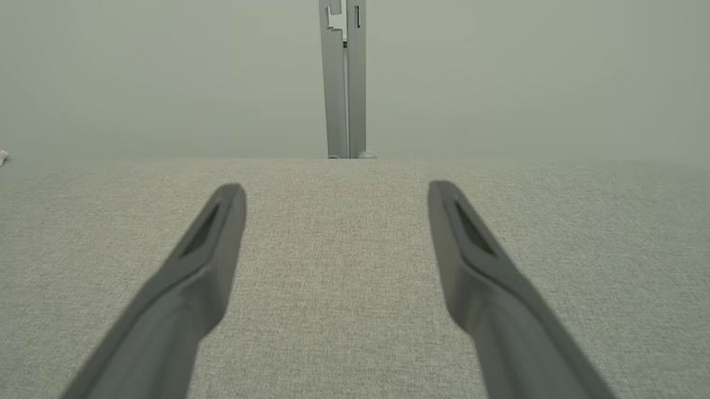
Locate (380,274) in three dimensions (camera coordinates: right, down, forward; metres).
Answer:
(0.018, 0.053, 0.331)

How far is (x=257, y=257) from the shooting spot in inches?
13.67

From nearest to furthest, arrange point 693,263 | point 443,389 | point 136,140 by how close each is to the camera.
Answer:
1. point 443,389
2. point 693,263
3. point 136,140

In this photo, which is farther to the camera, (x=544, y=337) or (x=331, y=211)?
(x=331, y=211)

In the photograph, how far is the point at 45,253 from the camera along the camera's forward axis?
352mm

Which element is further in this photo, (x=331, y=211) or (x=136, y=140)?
(x=136, y=140)

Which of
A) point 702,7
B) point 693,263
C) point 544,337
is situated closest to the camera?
point 544,337

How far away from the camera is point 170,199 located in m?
0.427

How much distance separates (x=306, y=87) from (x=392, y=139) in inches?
6.71

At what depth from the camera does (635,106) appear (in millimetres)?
701

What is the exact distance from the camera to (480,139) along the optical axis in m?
0.755

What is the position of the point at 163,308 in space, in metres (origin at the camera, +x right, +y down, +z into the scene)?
(-0.032, 0.018, 0.075)

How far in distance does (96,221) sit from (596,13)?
682mm

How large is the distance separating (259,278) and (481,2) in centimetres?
53.1

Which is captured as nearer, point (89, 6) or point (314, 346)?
point (314, 346)

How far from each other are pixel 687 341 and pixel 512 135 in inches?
19.49

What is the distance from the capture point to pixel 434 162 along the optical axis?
50.7 centimetres

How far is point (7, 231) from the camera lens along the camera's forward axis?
1.254 ft

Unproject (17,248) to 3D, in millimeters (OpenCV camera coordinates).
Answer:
(-282, 42, 360)

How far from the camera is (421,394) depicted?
0.255 meters

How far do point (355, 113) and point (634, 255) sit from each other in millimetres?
482

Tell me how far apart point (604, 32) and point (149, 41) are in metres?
0.696

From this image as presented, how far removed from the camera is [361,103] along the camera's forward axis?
744 mm
